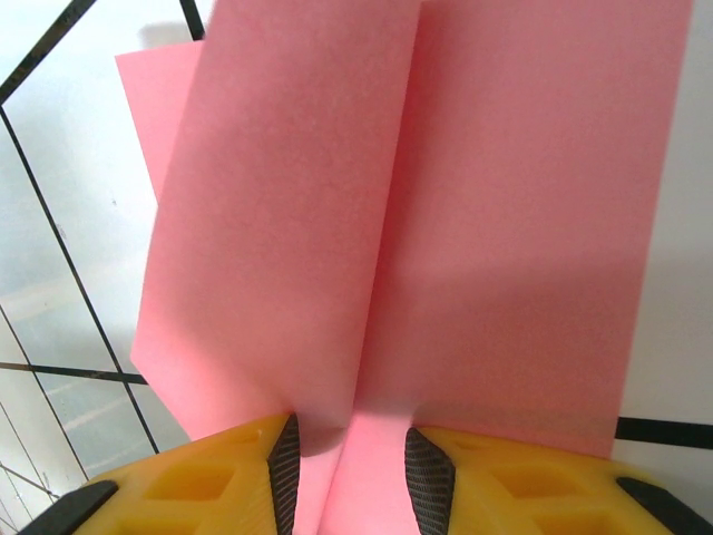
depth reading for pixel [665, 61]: 4.9 cm
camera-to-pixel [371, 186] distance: 7.0 cm
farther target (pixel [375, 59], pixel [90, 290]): Pixel [90, 290]
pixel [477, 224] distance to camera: 6.3 cm
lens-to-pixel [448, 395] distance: 7.6 cm
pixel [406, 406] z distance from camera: 8.2 cm
